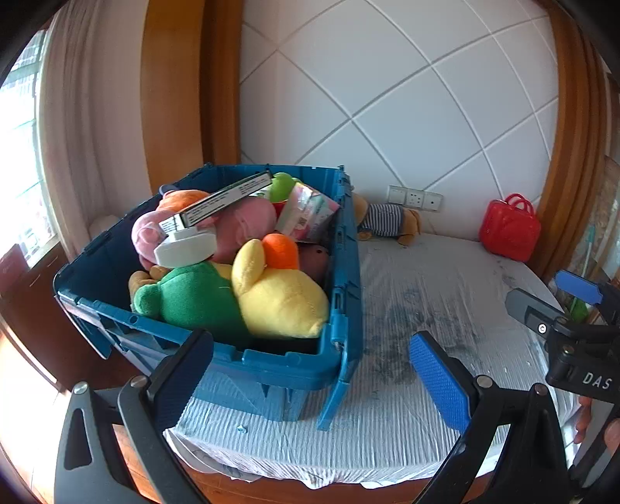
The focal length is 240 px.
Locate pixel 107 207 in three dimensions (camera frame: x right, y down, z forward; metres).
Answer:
(-1.297, -0.358, 1.090)

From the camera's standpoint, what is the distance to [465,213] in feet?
3.009

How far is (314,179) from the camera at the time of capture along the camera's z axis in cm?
63.0

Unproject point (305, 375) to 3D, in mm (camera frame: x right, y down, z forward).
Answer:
(-2, 81, 158)

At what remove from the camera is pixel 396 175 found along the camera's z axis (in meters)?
0.884

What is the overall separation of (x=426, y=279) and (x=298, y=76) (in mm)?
858

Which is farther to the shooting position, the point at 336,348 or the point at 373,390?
the point at 373,390

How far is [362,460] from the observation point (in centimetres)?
29.8

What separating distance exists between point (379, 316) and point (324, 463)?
37.7 cm

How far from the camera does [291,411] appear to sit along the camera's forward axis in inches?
11.45

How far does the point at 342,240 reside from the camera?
28.3 centimetres

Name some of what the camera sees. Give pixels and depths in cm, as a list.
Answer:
- blue crate [340,279]: 22.3 cm
- green plush [193,298]: 19.1 cm
- white charger [186,248]: 20.0 cm
- long box [217,202]: 24.8 cm
- yellow duck [279,295]: 19.6 cm
- striped shirt [387,222]: 84.2 cm

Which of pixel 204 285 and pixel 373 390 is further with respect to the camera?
pixel 373 390

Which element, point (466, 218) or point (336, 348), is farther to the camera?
point (466, 218)

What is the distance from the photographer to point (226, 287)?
206 millimetres

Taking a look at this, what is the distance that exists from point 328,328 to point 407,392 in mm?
359

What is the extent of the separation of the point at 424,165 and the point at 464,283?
1.633 ft

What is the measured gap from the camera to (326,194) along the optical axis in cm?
64.8
